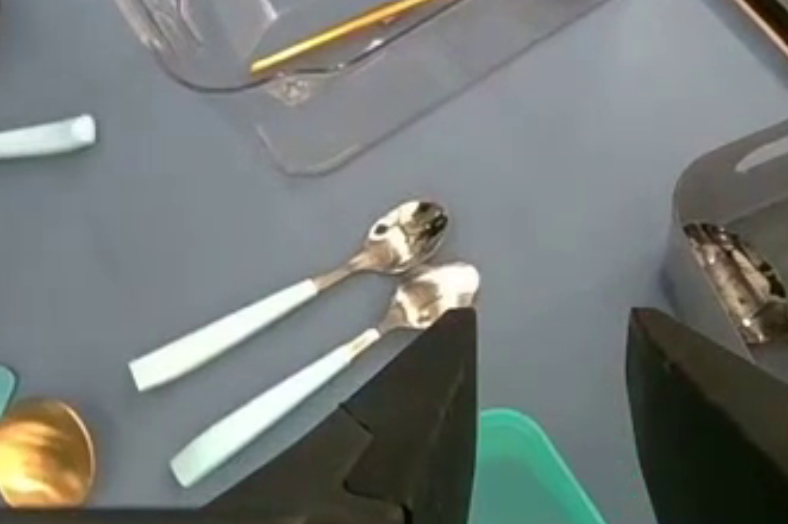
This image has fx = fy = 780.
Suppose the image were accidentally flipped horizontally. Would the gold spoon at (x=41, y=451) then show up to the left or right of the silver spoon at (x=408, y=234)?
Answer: Right.
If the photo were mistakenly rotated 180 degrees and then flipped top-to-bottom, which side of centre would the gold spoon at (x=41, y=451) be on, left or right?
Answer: Right.
